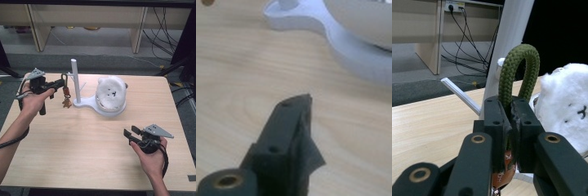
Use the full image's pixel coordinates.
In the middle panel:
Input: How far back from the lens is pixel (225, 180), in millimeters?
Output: 71 millimeters
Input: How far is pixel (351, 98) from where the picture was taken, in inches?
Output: 9.9 inches
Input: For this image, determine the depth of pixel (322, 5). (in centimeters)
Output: 35.2 centimeters
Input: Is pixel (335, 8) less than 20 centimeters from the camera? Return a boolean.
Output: false
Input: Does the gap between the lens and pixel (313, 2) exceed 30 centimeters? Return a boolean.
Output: true
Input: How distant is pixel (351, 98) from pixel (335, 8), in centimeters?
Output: 6.5 centimeters
